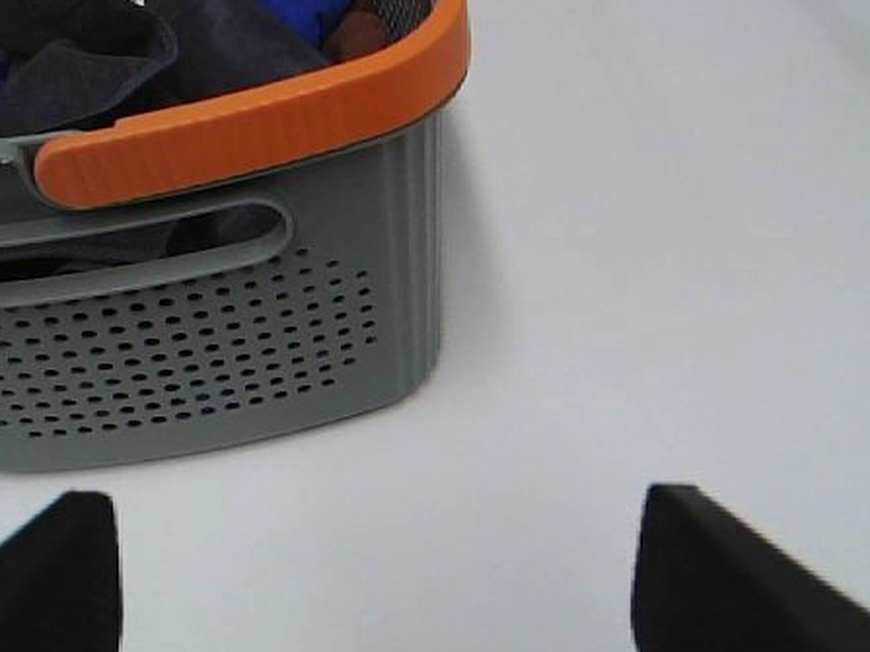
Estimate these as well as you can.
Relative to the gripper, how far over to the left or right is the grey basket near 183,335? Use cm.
Maybe 6.8 cm left.
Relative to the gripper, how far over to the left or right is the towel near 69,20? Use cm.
Maybe 13.2 cm left.
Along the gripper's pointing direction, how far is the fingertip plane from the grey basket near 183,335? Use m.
The grey basket near 183,335 is 0.231 m ahead.
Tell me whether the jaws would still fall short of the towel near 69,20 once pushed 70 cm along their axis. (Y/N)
N
